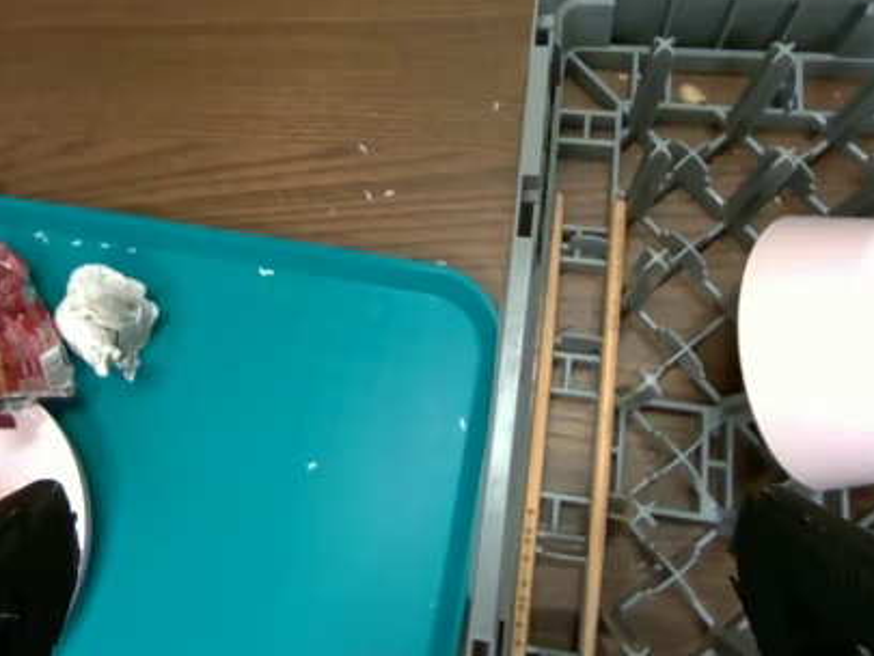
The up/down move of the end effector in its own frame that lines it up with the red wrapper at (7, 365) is 15 cm down.
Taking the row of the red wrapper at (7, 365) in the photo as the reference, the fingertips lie below it.
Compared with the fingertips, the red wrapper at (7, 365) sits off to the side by 24 cm left.
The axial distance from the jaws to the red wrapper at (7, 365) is 27 cm.
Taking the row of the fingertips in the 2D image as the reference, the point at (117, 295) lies above it.
